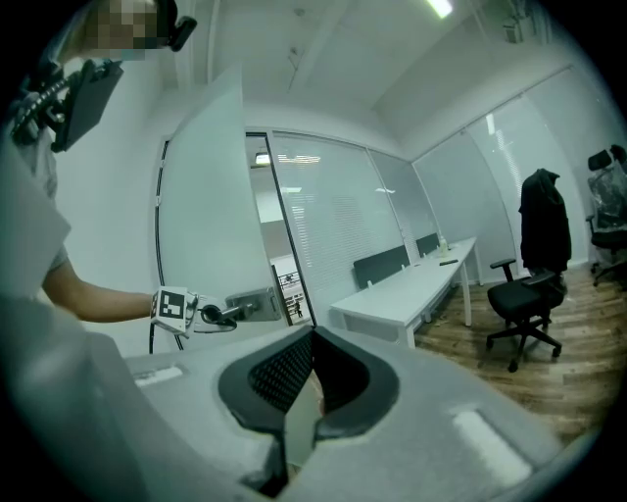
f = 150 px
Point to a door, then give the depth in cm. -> column 202, row 186, 79.6 centimetres
